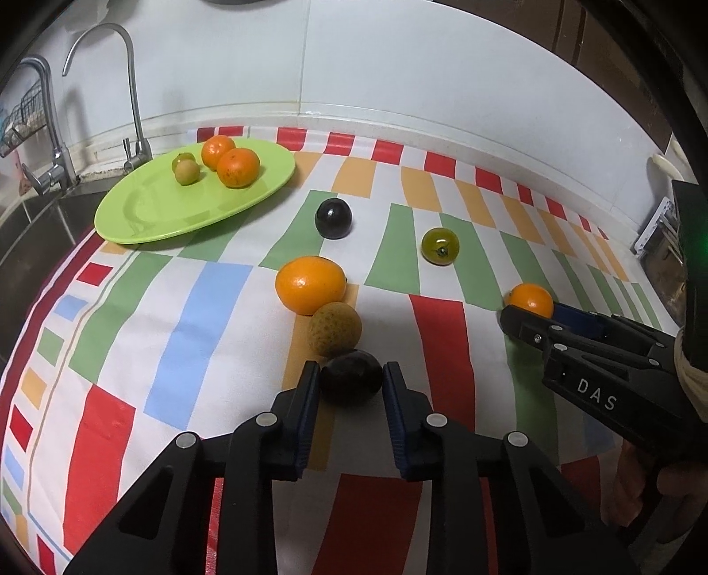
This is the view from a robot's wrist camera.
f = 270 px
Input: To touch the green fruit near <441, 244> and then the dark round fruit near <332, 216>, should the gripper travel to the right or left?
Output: Left
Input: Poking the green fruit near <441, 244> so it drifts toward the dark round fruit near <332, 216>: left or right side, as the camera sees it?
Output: Right
